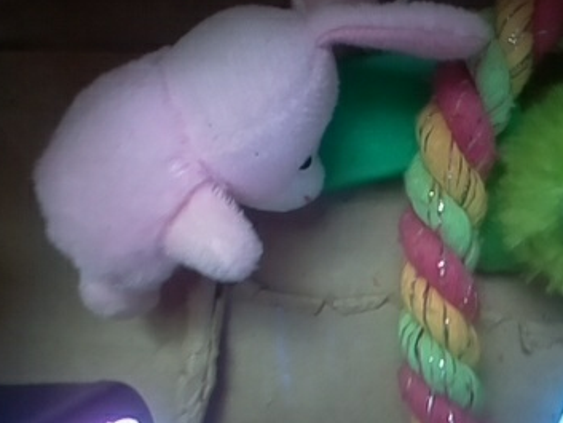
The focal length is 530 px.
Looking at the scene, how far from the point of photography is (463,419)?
0.10 meters

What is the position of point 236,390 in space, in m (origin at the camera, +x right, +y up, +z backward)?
(-0.012, -0.047, -0.139)

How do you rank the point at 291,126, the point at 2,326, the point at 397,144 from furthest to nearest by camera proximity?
the point at 2,326 → the point at 397,144 → the point at 291,126

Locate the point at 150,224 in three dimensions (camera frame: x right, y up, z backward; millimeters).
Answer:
(-24, -2, -99)

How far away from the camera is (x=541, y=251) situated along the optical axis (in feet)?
0.32

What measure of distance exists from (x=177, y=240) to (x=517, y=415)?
96 millimetres

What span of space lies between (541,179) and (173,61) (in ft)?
0.24

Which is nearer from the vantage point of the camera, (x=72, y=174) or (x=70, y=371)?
(x=72, y=174)

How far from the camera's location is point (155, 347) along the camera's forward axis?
14.3 cm

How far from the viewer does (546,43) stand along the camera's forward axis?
0.11 meters

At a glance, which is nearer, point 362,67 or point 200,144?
point 200,144

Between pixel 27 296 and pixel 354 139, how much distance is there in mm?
102

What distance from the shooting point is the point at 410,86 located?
12.3 centimetres

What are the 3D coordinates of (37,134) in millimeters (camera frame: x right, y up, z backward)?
(-71, 22, -158)

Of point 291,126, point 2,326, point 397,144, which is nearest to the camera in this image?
point 291,126

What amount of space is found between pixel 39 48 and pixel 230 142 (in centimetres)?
9.5

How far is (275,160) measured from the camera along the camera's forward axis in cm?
9.9

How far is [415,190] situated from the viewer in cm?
11.1

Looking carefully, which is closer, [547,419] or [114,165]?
[114,165]

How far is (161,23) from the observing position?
0.14 metres

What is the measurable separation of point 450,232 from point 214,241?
4.8cm

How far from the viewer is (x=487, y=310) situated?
0.13 m

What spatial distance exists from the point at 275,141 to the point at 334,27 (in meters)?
0.02
